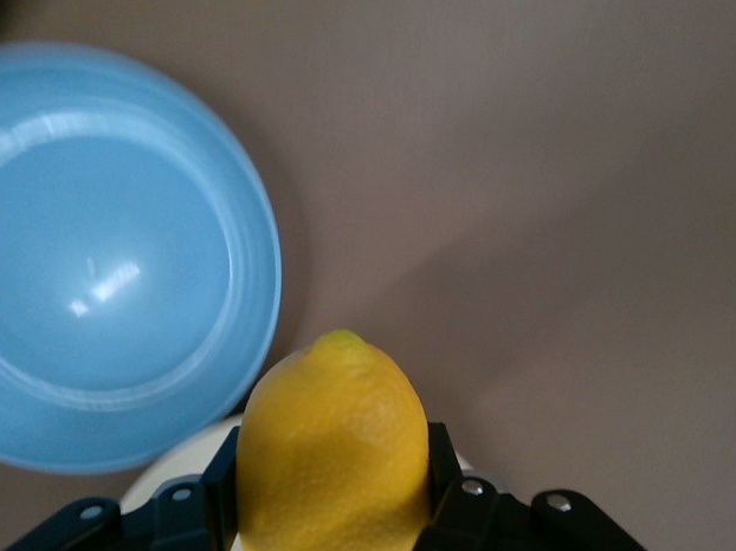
> Report the depth value at the yellow lemon at (334,453).
114 mm
> Range to the spot at (434,477)?
123 mm
> Measured from the camera, is the spot at (399,349) farther than the spot at (251,509)? True or false?
true
> Could you tell me how far apart the yellow lemon at (334,453) and the spot at (283,517) really are?
20 mm
> Guess how far the spot at (283,517) is from the lens.
113 mm
> what is distance between the spot at (508,308) and the spot at (490,493)
159 mm
> Tell me whether the spot at (490,493) is closer to the camera than the spot at (290,148). True or false?
true
